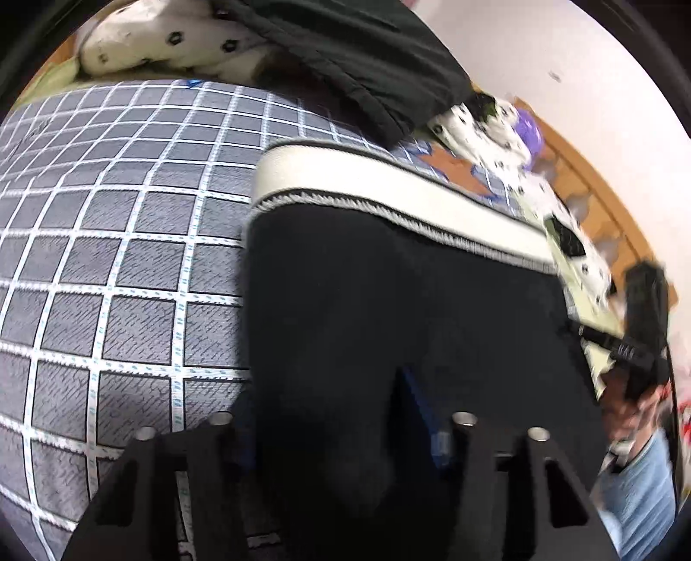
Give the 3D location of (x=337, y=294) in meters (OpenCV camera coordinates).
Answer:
(-0.002, -0.002, 0.112)

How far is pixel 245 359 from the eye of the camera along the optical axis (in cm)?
11.2

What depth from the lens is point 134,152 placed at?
0.142 meters

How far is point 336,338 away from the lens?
104 millimetres

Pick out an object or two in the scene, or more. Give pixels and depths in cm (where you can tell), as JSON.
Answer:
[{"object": "black pants", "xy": [389, 302], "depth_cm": 12.8}, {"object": "grey checked blanket", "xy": [108, 259]}, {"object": "white waistband", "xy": [389, 190]}]

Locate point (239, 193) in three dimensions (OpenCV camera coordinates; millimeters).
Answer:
(-70, -74, 164)

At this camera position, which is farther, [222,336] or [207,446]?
[222,336]

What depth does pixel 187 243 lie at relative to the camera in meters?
0.127

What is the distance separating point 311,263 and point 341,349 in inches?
1.48

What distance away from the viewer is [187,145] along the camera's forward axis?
0.169 m

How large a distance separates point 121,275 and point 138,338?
38mm

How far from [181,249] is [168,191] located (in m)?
0.054

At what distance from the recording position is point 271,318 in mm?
100

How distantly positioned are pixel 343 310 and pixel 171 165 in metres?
0.171

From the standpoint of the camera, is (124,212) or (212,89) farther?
(212,89)

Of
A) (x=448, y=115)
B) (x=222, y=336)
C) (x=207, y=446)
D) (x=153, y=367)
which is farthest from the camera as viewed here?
(x=448, y=115)

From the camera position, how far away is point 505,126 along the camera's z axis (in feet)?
2.225

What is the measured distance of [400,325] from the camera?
0.417ft
